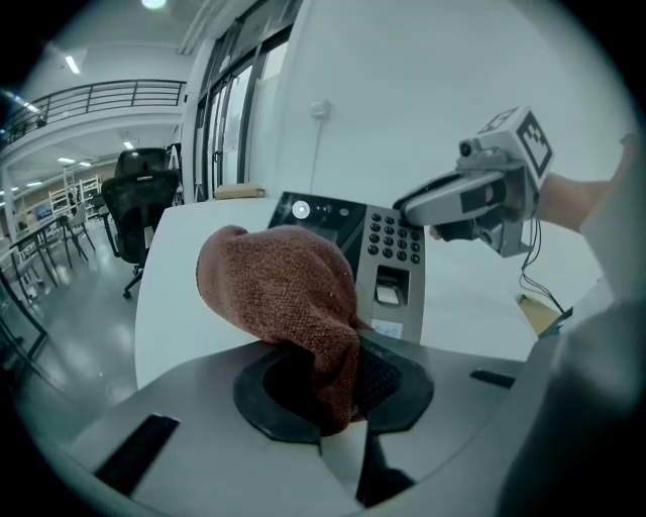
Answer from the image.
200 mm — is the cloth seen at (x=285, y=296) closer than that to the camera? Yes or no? yes
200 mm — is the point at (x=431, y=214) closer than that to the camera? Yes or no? yes
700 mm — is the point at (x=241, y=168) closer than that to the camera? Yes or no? no
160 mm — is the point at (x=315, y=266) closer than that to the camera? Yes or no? yes
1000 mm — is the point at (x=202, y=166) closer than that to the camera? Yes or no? no
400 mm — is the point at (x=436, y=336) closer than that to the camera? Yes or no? yes
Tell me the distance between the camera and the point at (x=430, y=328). approximately 216 mm
